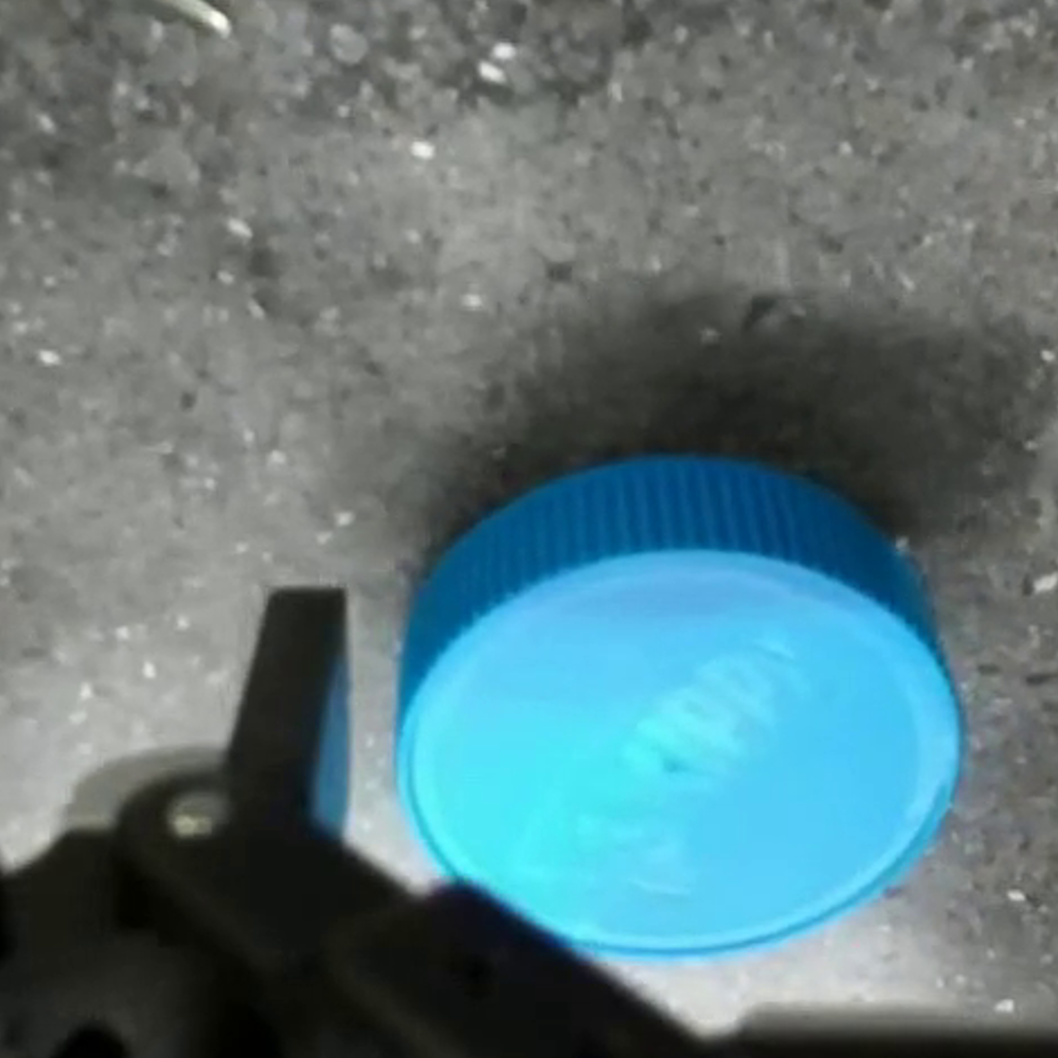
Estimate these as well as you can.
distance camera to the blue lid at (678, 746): 19.6 centimetres
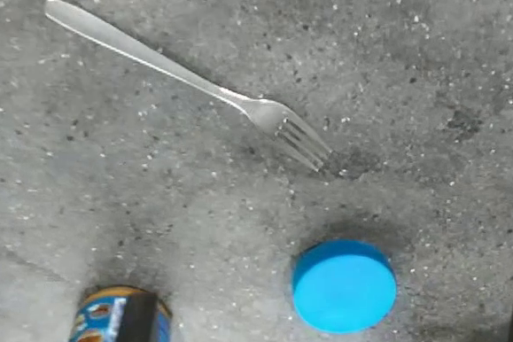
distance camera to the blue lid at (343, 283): 44.9 centimetres
